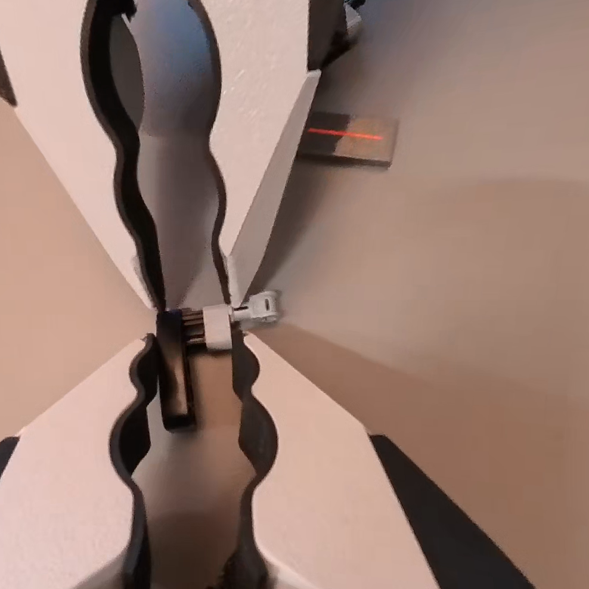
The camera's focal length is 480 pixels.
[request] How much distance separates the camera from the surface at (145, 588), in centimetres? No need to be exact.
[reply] Roughly 7 centimetres.
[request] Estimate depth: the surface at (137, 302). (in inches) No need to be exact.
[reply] About 6 inches from the camera.
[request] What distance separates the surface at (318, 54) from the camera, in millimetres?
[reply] Maybe 112 millimetres.
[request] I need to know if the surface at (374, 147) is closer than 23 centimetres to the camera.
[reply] Yes
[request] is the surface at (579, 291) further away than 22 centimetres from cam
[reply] No
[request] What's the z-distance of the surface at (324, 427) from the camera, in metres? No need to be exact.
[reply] I'd say 0.10 metres.
